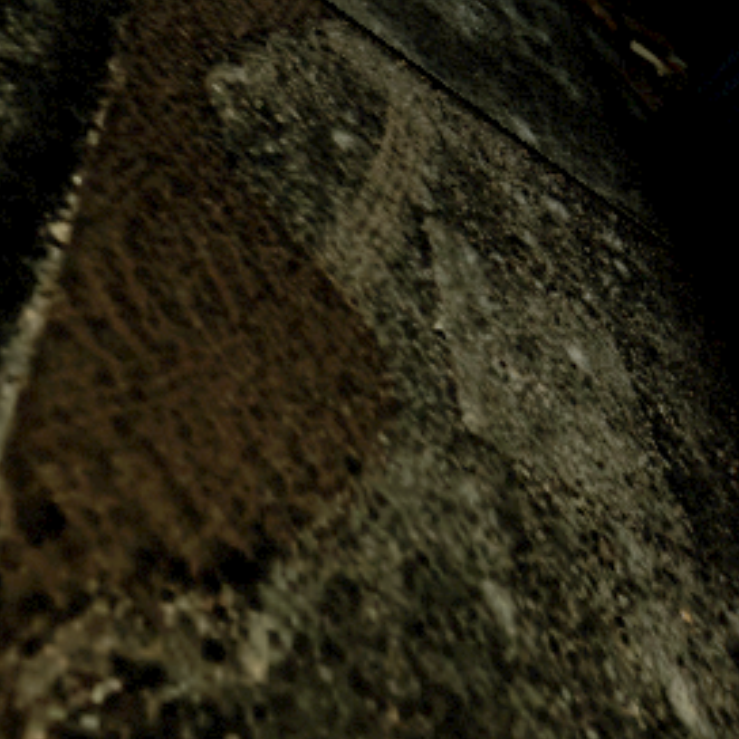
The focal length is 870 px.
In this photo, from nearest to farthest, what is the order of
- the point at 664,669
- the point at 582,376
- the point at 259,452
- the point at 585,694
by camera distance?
the point at 259,452 → the point at 585,694 → the point at 664,669 → the point at 582,376

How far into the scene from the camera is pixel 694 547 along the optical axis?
12.3 ft

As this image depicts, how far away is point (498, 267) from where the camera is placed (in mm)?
4198

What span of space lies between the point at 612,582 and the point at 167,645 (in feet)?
6.14

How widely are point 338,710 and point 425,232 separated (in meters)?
2.36

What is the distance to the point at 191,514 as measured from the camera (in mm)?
2115

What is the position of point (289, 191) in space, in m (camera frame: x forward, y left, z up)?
(3.36, 0.32, 0.68)

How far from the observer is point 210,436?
232 cm

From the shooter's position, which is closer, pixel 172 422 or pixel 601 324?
pixel 172 422

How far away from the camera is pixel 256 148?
134 inches

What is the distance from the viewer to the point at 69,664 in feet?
5.54

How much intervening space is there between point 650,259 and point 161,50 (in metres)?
3.64

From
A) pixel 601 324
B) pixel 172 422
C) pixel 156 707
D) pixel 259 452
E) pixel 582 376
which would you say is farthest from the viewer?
pixel 601 324

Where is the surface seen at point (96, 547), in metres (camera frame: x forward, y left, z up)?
(1.89, 0.61, -0.40)

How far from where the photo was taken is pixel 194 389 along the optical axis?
2.38 m

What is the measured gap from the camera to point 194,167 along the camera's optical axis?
120 inches

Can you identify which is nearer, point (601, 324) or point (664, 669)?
point (664, 669)

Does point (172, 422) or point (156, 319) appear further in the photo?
point (156, 319)

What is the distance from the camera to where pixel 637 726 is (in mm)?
2769

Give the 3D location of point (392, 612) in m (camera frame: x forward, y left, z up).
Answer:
(2.37, -0.06, -0.67)

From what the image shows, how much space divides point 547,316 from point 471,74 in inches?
89.3

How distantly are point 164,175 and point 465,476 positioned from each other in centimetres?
144

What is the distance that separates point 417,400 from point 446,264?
99cm
